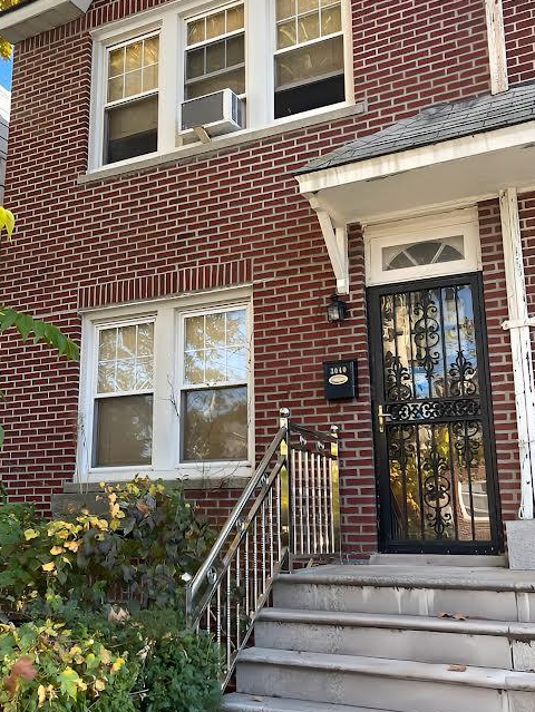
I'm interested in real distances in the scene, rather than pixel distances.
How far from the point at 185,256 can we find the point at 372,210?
1.98m

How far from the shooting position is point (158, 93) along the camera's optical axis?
8291 millimetres

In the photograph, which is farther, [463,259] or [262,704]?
[463,259]

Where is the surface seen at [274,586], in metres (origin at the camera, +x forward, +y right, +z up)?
(5.28, 0.04, -1.50)

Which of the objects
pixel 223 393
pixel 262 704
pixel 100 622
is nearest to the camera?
pixel 100 622

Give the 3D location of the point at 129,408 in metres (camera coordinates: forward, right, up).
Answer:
(7.78, -1.34, -0.51)

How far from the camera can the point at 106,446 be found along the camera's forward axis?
785 centimetres

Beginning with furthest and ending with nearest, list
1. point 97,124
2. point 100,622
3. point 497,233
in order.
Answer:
point 97,124
point 497,233
point 100,622

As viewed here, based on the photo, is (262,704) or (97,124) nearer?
(262,704)

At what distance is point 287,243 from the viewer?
703 cm

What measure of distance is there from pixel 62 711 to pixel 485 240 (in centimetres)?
466

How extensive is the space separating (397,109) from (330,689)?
4604mm

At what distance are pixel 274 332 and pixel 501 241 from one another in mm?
1971

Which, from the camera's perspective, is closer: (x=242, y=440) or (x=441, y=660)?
(x=441, y=660)

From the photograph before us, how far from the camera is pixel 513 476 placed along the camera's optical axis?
581 cm

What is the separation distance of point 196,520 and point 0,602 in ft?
4.99

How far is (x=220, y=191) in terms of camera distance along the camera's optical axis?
7499 millimetres

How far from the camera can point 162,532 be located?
17.7ft

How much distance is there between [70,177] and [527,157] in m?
4.88

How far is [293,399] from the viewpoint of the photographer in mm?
6705

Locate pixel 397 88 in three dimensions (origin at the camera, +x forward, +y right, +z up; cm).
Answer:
(684, 109, 226)

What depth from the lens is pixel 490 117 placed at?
18.3 feet

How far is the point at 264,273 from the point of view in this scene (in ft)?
23.2
